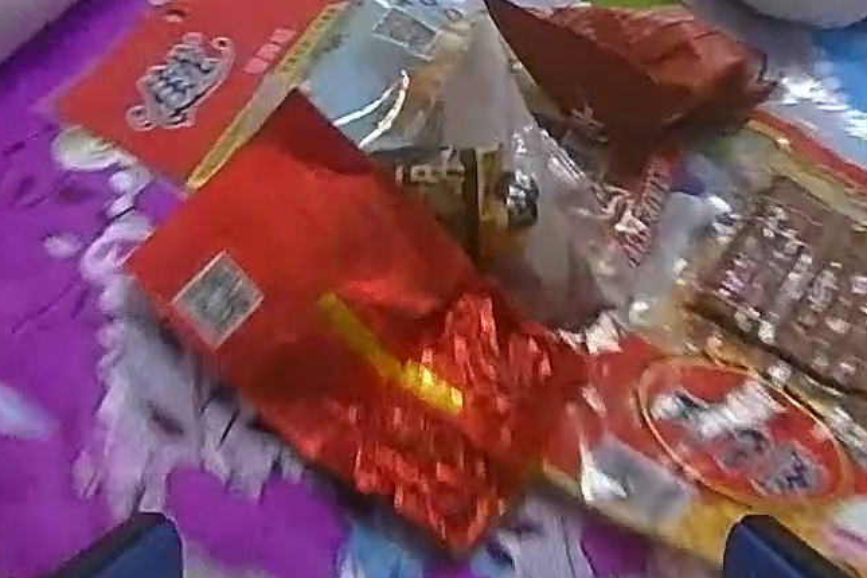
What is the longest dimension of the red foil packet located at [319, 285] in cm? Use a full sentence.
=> A ruler laid along the red foil packet located at [319, 285] would read about 9.6 cm.
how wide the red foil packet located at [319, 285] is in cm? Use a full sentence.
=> The width of the red foil packet located at [319, 285] is 5.6 cm.
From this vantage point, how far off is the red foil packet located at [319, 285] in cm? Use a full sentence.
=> The distance between the lens and the red foil packet located at [319, 285] is 21.3 cm.
